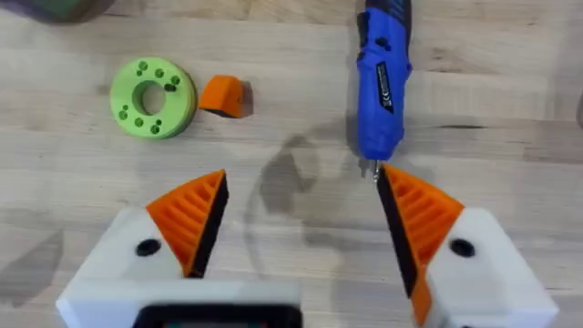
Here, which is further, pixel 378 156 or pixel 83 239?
pixel 83 239

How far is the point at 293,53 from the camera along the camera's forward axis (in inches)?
14.55

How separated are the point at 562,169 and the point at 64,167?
0.559 m

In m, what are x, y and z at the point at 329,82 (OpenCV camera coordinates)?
(0.037, -0.085, 0.369)

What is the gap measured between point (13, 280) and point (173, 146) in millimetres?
251

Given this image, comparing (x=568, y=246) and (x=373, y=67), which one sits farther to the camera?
(x=568, y=246)

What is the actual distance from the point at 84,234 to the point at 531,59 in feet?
1.768

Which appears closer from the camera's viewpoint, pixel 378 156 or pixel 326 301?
pixel 378 156

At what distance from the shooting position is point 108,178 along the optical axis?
0.383 metres

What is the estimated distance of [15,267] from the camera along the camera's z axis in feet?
1.287

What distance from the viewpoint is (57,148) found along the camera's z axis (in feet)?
1.262

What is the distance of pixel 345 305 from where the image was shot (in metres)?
0.377

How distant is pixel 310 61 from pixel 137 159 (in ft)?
0.742

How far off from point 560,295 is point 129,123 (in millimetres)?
507

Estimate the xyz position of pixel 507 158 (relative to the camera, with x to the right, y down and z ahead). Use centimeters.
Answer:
(23.2, 0.0, 36.4)

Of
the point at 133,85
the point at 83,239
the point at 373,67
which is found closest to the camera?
the point at 373,67

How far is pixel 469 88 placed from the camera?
36.3 centimetres

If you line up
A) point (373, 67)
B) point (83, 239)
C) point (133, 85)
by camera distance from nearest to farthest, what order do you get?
point (373, 67) < point (133, 85) < point (83, 239)

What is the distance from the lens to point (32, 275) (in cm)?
39.2

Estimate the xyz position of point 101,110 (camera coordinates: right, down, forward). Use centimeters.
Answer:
(-22.2, -5.6, 38.1)

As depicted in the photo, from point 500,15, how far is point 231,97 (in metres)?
0.301

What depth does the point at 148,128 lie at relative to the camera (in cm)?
35.9

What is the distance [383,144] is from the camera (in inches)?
12.91
